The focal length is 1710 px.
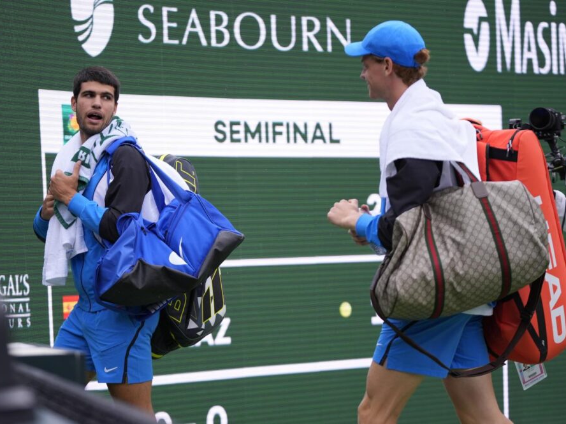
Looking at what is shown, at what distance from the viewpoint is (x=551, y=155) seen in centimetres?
856

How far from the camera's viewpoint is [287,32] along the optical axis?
35.7ft

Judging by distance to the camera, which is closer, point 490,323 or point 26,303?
point 490,323

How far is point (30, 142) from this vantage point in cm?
926

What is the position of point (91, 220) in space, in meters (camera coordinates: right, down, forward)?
(-0.77, 0.03, 6.89)

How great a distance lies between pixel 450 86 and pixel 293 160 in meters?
1.66

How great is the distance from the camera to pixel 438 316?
6075mm

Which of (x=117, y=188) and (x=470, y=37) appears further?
(x=470, y=37)

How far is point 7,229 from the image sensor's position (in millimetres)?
9138

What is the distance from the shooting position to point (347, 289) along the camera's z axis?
11.1 meters

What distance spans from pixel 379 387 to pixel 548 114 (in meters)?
2.08

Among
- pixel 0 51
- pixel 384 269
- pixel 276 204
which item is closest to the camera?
pixel 384 269

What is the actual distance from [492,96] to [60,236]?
561 centimetres

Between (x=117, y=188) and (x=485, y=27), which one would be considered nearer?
(x=117, y=188)

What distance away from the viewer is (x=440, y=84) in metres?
11.9

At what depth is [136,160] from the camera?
23.3 ft

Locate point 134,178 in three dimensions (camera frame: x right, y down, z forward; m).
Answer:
(-0.61, -0.14, 7.00)

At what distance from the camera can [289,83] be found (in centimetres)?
1088

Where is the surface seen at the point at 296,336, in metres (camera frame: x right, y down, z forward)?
(0.08, 0.79, 10.76)

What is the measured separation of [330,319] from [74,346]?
3.94m

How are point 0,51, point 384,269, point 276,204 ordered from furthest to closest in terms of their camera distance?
point 276,204, point 0,51, point 384,269

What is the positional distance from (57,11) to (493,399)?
382cm

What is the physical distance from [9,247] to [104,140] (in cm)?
198
